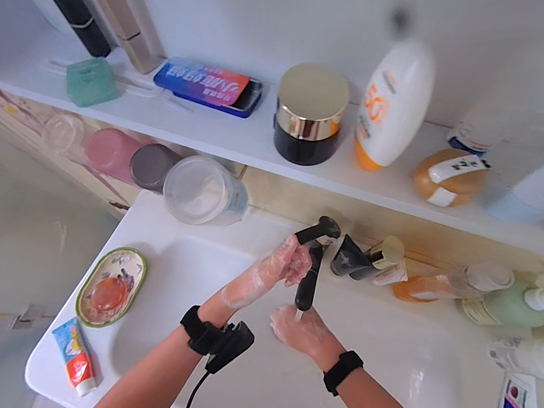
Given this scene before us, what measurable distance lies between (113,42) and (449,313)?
719 mm

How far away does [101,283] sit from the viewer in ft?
1.677

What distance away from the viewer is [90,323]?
47.2cm

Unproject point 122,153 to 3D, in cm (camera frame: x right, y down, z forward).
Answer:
(-20.1, -6.8, 33.5)

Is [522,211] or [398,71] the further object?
[522,211]

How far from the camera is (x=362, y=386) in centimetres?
35.1

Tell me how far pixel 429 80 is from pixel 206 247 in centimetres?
52.8

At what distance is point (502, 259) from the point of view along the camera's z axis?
44.6cm

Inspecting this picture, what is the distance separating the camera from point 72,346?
1.523ft

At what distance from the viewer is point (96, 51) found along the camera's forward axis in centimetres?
28.9

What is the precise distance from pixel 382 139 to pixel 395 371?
0.562 meters

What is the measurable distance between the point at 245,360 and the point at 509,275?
52.6 cm

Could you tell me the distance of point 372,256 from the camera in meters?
0.429

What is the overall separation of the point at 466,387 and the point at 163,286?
625 mm

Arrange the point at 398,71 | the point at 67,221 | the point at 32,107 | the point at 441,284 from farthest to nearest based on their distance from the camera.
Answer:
the point at 67,221 → the point at 32,107 → the point at 441,284 → the point at 398,71

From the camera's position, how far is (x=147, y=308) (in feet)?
1.766

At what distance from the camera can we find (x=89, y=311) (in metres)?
0.495

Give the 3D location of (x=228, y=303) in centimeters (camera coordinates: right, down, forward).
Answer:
(-5.5, 12.6, 31.8)

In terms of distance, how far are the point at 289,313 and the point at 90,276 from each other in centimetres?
41.6

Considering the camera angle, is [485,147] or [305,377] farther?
[305,377]

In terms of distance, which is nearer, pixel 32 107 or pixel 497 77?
pixel 497 77

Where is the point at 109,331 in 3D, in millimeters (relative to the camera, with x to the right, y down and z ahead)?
(-328, 257, 503)

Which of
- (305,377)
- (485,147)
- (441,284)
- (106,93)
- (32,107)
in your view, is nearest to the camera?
(485,147)
